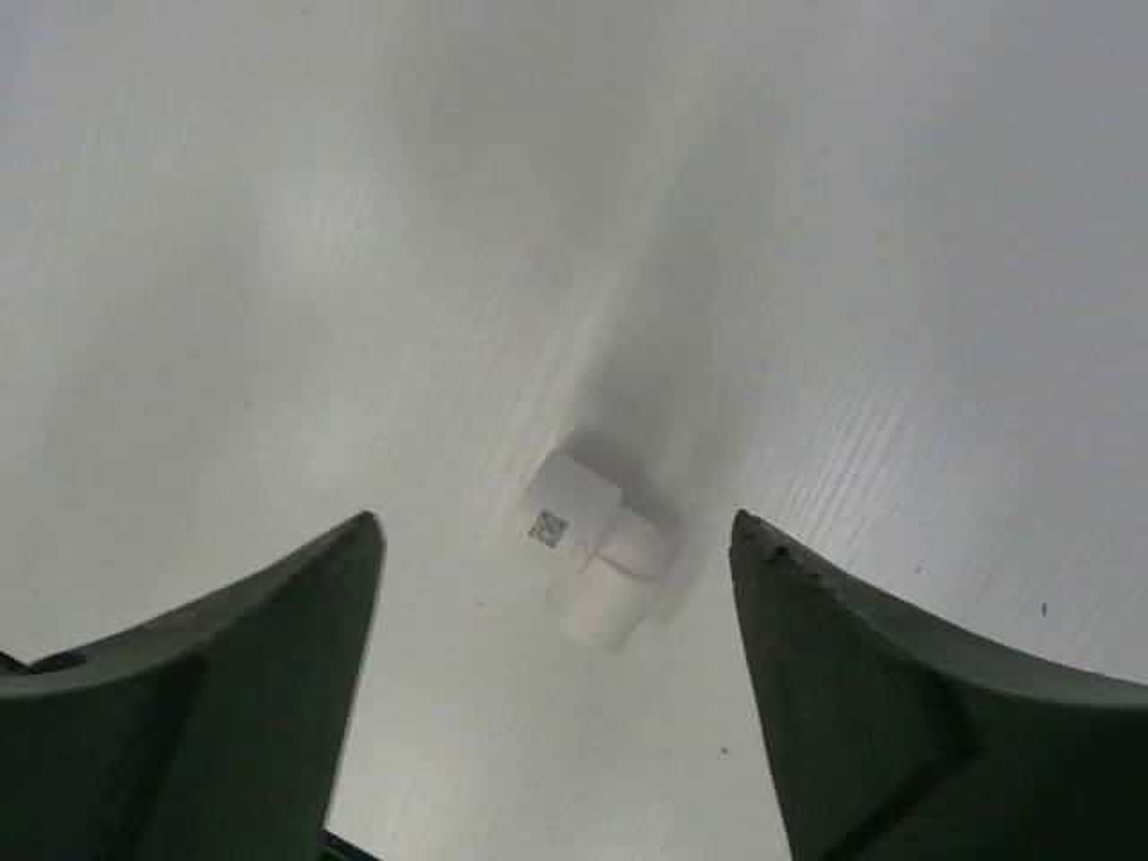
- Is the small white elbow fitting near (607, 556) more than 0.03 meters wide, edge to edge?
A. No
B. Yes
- B
